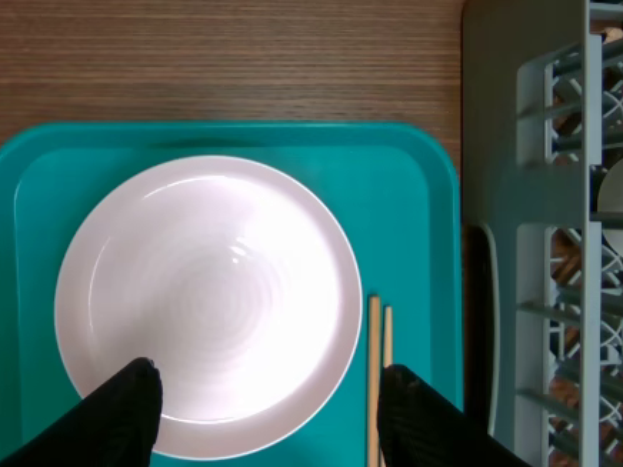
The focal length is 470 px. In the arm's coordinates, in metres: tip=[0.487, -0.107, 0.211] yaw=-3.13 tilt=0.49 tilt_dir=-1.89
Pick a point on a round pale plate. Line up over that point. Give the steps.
Round pale plate: pixel (207, 282)
Spot straight below the gripper: (214, 273)
Error right in the picture ≈ -0.004 m
Error up in the picture ≈ -0.006 m
Picture right, in the arm's axes = (cos(yaw), sin(yaw)) = (cos(-3.13), sin(-3.13)) = (-1.000, -0.012)
Picture up, in the arm's axes = (-sin(yaw), cos(yaw)) = (0.012, -1.000)
Move = error right * picture right + error up * picture up = -0.004 * (-1.000, -0.012) + (-0.006) * (0.012, -1.000) = (0.004, 0.006) m
Goal = tip + move = (0.487, -0.107) + (0.004, 0.006) = (0.491, -0.101) m
Distance to move = sqrt(0.004^2 + 0.006^2) = 0.007 m
Lined up already (within 0.02 m)? 0.007 < 0.02, so yes
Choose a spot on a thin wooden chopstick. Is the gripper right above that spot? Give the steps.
Thin wooden chopstick: pixel (389, 309)
Spot straight below the gripper: (214, 273)
Error right in the picture ≈ 0.119 m
Error up in the picture ≈ -0.025 m
Picture right, in the arm's axes = (cos(yaw), sin(yaw)) = (cos(-3.13), sin(-3.13)) = (-1.000, -0.012)
Picture up, in the arm's axes = (-sin(yaw), cos(yaw)) = (0.012, -1.000)
Move = error right * picture right + error up * picture up = 0.119 * (-1.000, -0.012) + (-0.025) * (0.012, -1.000) = (-0.119, 0.024) m
Goal = tip + move = (0.487, -0.107) + (-0.119, 0.024) = (0.368, -0.083) m
Distance to move = sqrt((-0.119)^2 + 0.024^2) = 0.121 m
Lined up (within 0.02 m)? 0.121 >= 0.02, so no
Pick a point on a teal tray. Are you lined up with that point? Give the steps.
Teal tray: pixel (376, 169)
Spot straight below the gripper: (214, 273)
Error right in the picture ≈ 0.109 m
Error up in the picture ≈ 0.070 m
Picture right, in the arm's axes = (cos(yaw), sin(yaw)) = (cos(-3.13), sin(-3.13)) = (-1.000, -0.012)
Picture up, in the arm's axes = (-sin(yaw), cos(yaw)) = (0.012, -1.000)
Move = error right * picture right + error up * picture up = 0.109 * (-1.000, -0.012) + 0.070 * (0.012, -1.000) = (-0.108, -0.071) m
Goal = tip + move = (0.487, -0.107) + (-0.108, -0.071) = (0.379, -0.178) m
Distance to move = sqrt((-0.108)^2 + (-0.071)^2) = 0.129 m
Lined up (within 0.02 m)? 0.129 >= 0.02, so no
